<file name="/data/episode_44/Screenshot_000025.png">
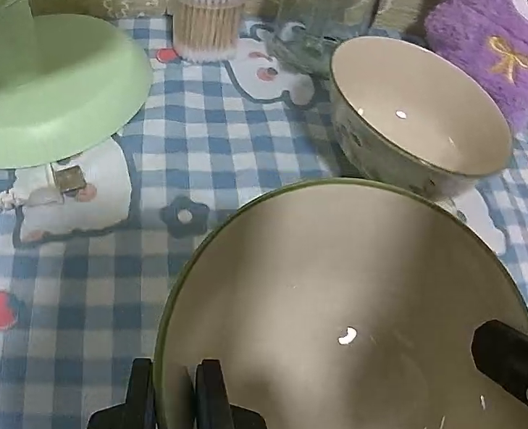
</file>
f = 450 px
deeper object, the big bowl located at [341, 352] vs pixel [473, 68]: pixel [473, 68]
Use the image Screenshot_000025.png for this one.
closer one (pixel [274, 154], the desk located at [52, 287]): desk located at [52, 287]
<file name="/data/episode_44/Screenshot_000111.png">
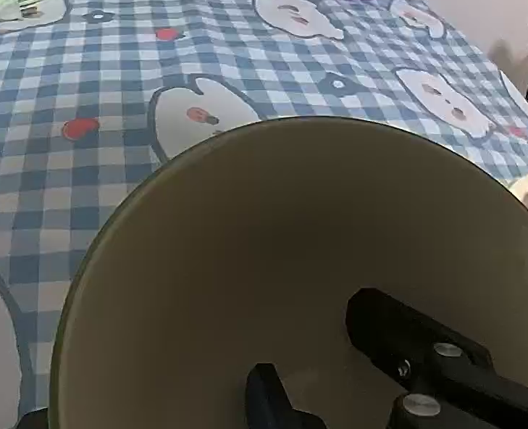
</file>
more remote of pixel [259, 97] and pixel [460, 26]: pixel [460, 26]
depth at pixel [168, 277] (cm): 10
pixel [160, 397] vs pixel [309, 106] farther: pixel [309, 106]
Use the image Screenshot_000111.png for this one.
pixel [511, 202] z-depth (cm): 11
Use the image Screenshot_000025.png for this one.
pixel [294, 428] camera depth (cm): 15
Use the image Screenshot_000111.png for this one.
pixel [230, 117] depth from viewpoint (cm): 28
